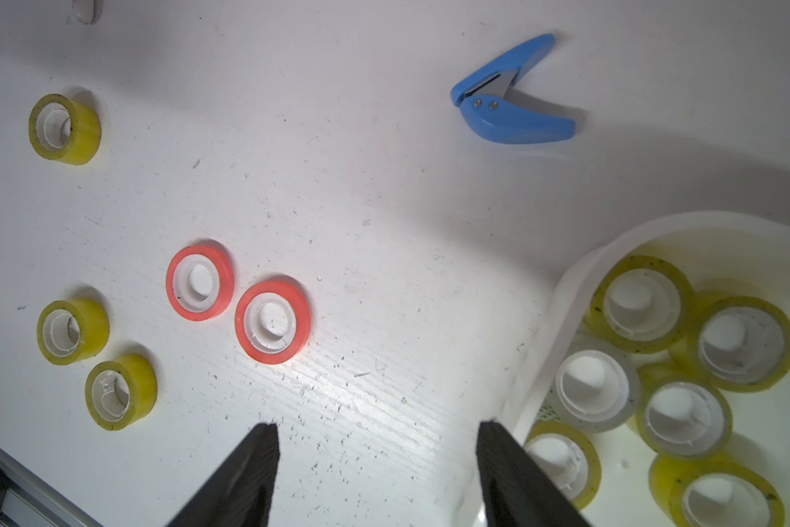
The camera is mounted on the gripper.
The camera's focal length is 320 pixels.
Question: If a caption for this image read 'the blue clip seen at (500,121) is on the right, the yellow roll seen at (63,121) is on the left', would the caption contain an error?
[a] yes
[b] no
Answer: b

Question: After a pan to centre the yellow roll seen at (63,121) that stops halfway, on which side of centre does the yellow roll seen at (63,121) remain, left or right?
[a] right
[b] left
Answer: b

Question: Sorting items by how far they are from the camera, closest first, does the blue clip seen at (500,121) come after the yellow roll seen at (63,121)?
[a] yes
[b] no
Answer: b

